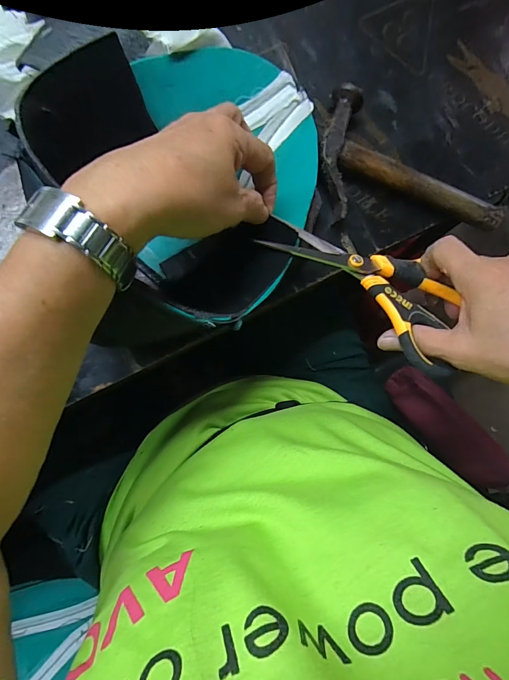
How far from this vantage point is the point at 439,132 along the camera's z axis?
347mm

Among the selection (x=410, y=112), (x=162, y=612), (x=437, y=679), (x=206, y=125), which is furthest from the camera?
(x=410, y=112)

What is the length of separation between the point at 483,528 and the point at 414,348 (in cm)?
11.7

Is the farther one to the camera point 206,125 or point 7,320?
point 206,125

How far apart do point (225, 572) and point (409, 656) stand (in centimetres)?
8.5

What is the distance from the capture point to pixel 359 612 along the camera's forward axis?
0.529ft

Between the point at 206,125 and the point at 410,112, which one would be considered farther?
the point at 410,112

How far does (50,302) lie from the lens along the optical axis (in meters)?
0.157

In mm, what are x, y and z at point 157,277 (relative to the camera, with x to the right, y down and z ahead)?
(-77, -50, 281)

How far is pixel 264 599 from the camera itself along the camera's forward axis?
162 mm

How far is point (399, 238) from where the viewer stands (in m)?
0.340

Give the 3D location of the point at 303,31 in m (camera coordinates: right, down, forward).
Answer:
(0.046, -0.286, 0.328)

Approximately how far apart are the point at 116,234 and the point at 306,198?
0.185 m

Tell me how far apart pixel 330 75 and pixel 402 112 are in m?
0.078

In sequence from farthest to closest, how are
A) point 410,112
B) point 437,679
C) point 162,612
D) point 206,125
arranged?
point 410,112 → point 206,125 → point 162,612 → point 437,679

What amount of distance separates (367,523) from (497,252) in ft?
4.536

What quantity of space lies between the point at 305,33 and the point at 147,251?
0.843 ft

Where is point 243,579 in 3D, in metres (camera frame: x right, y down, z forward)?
(-0.005, 0.115, 0.170)

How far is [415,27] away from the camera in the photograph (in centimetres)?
34.6

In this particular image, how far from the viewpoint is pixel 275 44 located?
32.4 centimetres

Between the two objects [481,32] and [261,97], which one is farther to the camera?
[481,32]

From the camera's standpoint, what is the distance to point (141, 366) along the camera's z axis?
0.987 ft

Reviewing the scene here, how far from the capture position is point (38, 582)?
1.531 ft
